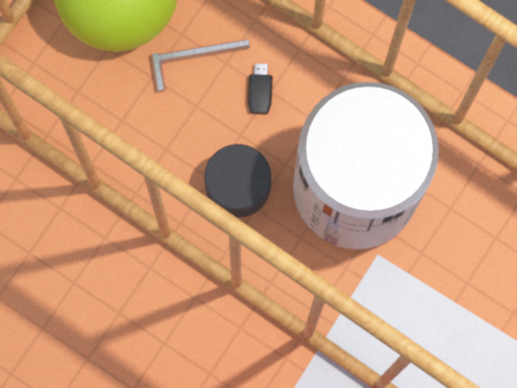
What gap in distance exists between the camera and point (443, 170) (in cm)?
100.2

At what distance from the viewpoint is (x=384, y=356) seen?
98.0 cm

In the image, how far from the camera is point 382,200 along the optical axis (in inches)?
34.87

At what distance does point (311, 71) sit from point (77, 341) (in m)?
0.212

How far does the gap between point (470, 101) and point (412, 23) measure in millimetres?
757

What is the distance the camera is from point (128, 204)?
38.79 inches

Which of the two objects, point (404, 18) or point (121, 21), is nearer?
point (404, 18)

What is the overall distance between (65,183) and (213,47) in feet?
0.394

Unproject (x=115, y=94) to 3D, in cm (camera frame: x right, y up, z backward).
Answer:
(-8.5, 6.0, -100.9)

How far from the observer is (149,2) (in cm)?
96.0

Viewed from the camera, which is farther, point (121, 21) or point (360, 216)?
point (121, 21)

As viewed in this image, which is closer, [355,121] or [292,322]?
[355,121]

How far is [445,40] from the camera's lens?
5.528 feet

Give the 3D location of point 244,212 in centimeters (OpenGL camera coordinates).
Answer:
(-0.8, -1.1, -97.8)

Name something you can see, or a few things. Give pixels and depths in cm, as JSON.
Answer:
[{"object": "hex key", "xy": [190, 54], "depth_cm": 100.8}, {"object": "cylinder", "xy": [238, 179], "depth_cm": 97.1}]

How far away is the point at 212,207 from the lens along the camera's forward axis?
2.599 feet

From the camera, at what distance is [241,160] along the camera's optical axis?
973 millimetres

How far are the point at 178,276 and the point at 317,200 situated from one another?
0.415 feet
